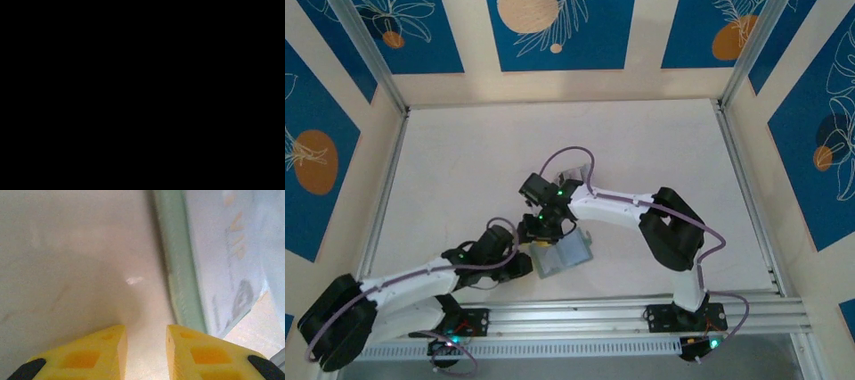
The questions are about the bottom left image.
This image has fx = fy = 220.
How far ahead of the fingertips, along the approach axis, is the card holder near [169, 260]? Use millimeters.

Roughly 14 mm

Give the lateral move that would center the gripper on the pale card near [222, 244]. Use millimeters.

39 mm right

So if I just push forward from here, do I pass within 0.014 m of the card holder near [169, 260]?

No

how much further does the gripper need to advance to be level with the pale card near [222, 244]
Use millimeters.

Roughly 34 mm

